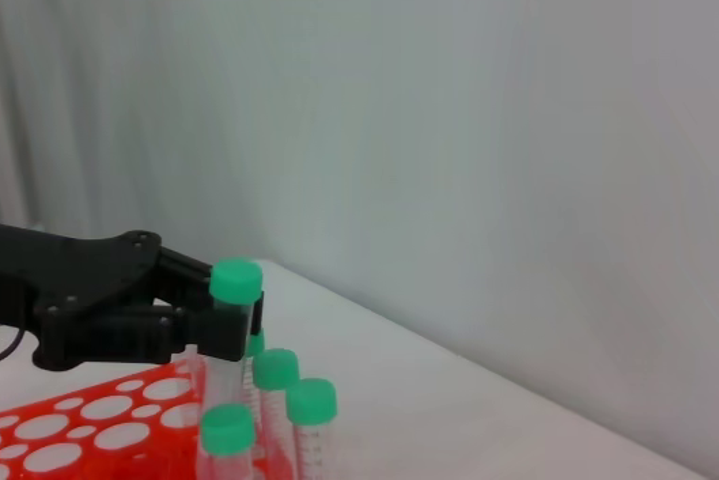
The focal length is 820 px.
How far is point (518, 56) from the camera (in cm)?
51.5
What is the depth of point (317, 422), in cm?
32.2
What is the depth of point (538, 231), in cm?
52.9
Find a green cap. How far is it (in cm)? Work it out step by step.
Pixel: (227, 433)
Edge pixels: (201, 430), (253, 430)
Size in the image = 253 - 201 = 52 px
Real size: about 1.9 cm
Depth = focal length * real size / size in the image = 820 * 1.9 / 52 = 30.0 cm
